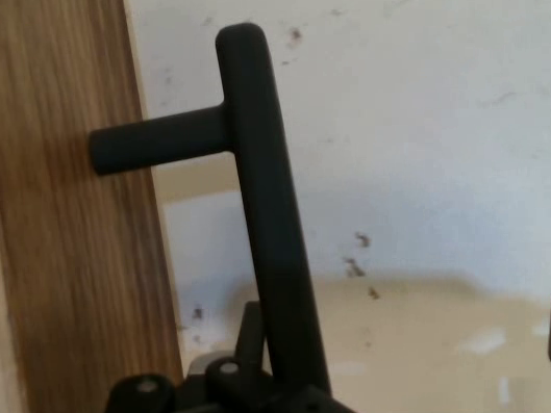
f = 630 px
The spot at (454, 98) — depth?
Close to 9.2 inches.

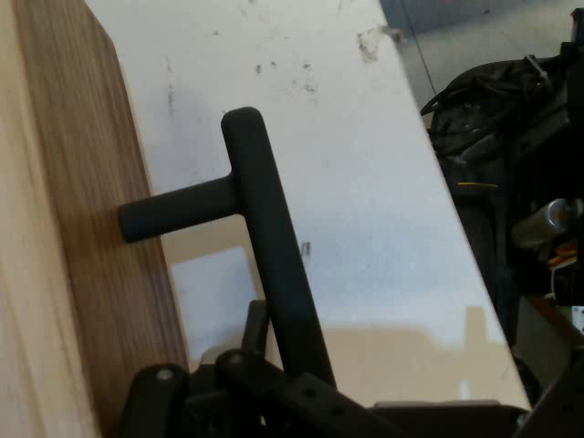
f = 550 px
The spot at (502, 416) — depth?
Close to 4.2 inches.

